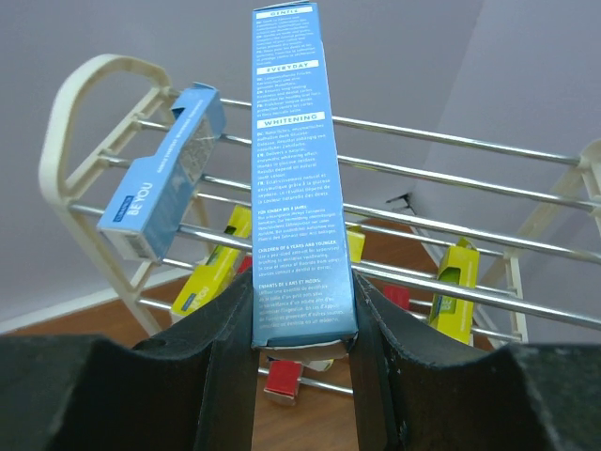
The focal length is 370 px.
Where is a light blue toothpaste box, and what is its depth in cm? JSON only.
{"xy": [141, 220], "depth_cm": 23.7}
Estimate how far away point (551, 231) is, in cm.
50.8
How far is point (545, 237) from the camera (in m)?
0.520
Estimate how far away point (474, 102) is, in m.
0.581
